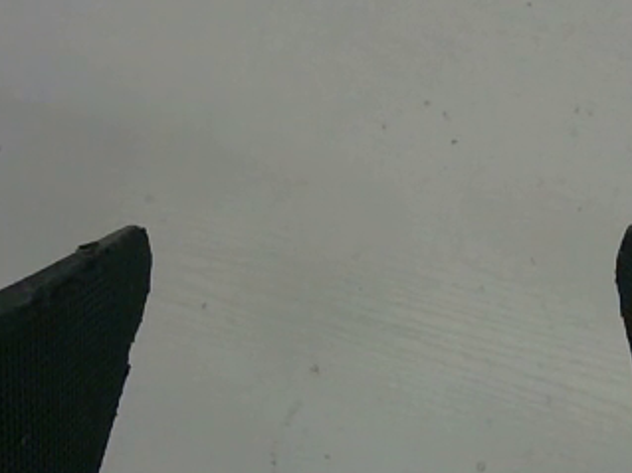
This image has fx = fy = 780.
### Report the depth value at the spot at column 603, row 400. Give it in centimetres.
~38.6 centimetres

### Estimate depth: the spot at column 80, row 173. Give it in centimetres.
~40.3 centimetres

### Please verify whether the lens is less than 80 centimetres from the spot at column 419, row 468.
yes

